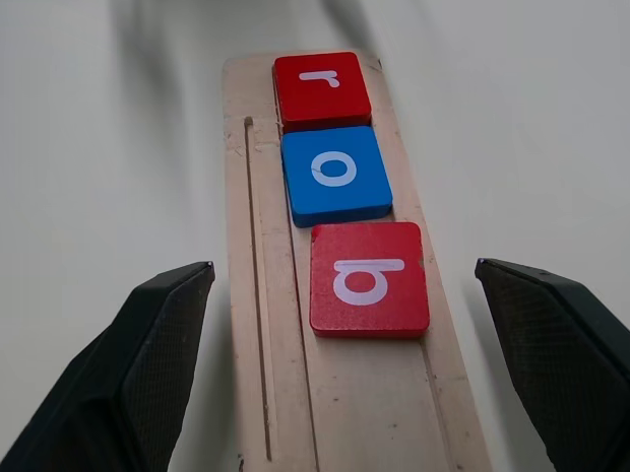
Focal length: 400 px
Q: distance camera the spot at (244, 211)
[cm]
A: Somewhere near 12.4 cm.
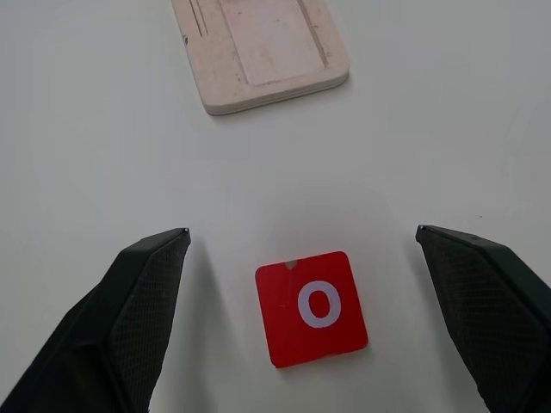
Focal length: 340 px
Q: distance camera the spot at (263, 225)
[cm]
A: Somewhere near 12.5 cm.
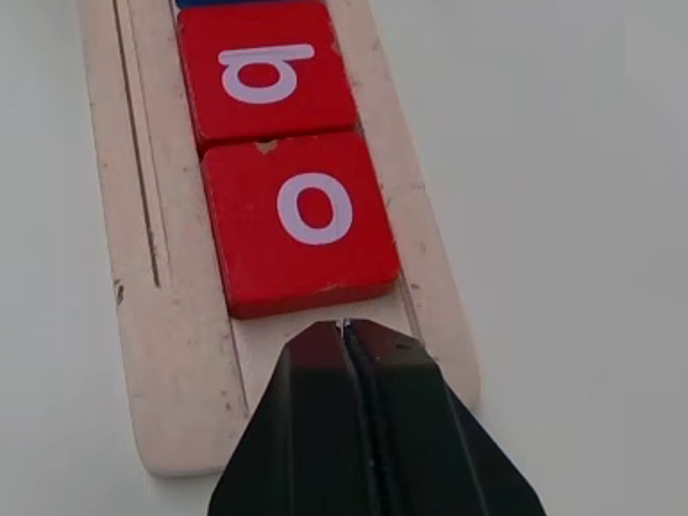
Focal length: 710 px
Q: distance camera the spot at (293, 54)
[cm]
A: Somewhere near 14.1 cm.
